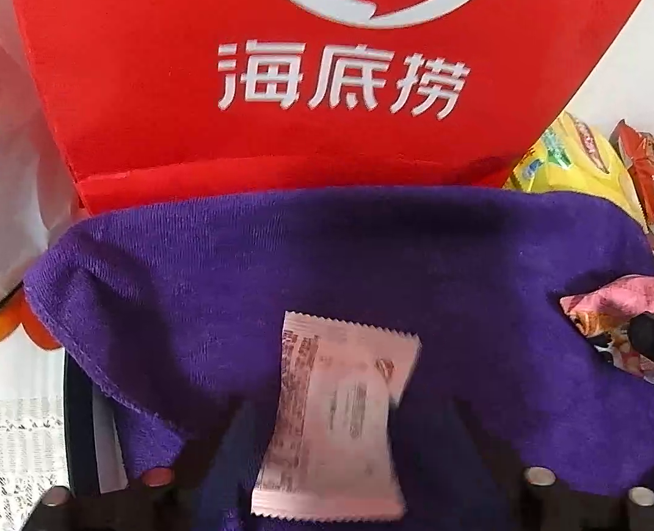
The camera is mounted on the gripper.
the spot at <361, 157> or the spot at <108, 410> nearer to camera
(A) the spot at <108, 410> (B) the spot at <361, 157>
Answer: A
Estimate how far from the lens the spot at <422, 409> is.
(A) 145 mm (B) 21 mm (C) 40 mm (D) 76 mm
Answer: A
Quick check: how far is the spot at <614, 503> from the spot at <449, 10>?
(A) 156 mm (B) 275 mm
Answer: A
Let me know the depth of the spot at <614, 503>.
(A) 36 mm (B) 55 mm
Answer: B
Which is closer to where the photo was taken from, the spot at <96, 68> or the spot at <325, 220>?
(A) the spot at <96, 68> (B) the spot at <325, 220>
Answer: A
How far is the spot at <449, 10> from where the picture was taken?
(A) 187 mm (B) 105 mm (C) 334 mm (D) 597 mm
Answer: B
